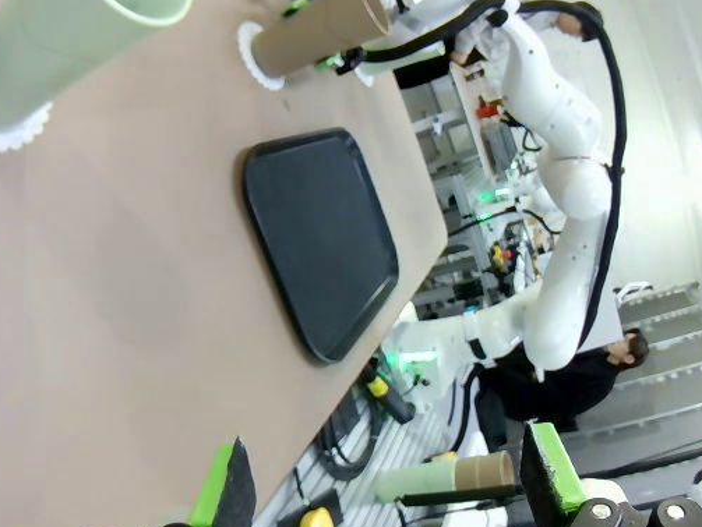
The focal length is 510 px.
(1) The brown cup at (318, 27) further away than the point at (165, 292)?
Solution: yes
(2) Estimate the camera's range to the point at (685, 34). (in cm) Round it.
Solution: 311 centimeters from the camera.
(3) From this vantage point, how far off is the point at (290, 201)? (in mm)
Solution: The point at (290, 201) sits about 596 millimeters away.
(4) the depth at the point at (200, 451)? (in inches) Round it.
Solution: The camera is 15 inches from the point at (200, 451).
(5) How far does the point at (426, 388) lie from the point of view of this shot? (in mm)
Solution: Estimated at 1072 millimeters.
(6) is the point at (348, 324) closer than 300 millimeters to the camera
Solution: no
